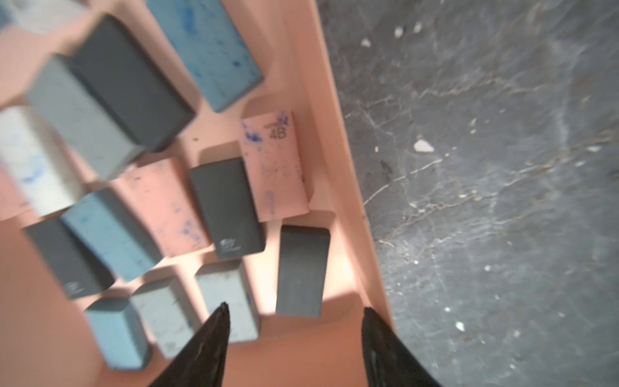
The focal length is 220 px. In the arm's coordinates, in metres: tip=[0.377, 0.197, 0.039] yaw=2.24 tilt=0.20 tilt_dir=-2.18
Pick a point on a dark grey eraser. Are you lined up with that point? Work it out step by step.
Dark grey eraser: at (301, 272)
Where the gripper would land: (302, 280)
Gap right in the picture ≈ -0.001 m
Gap up in the picture ≈ 0.005 m
Picture right, in the arm's axes = (cos(yaw), sin(yaw)) = (cos(2.24), sin(2.24)) = (-0.620, 0.784)
Picture up, in the arm's axes = (-sin(yaw), cos(yaw)) = (-0.784, -0.620)
Move = gap right * picture right + gap up * picture up = -0.001 * (-0.620, 0.784) + 0.005 * (-0.784, -0.620) = (-0.003, -0.004) m
Goal = tip + move = (0.377, 0.197) + (-0.003, -0.004) = (0.374, 0.193) m
Distance to move = sqrt((-0.003)^2 + (-0.004)^2) = 0.005 m
Lined up (within 0.02 m)? 0.005 < 0.02, so yes
